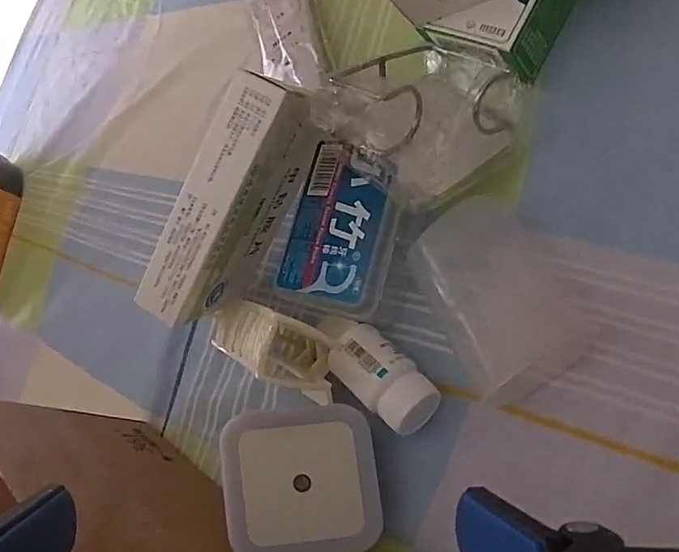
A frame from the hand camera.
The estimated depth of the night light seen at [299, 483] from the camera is 9in.
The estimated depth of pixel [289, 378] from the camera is 10in.
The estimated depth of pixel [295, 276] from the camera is 11in.
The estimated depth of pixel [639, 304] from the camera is 8in.
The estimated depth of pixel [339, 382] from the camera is 11in.
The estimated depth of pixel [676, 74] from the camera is 9in.
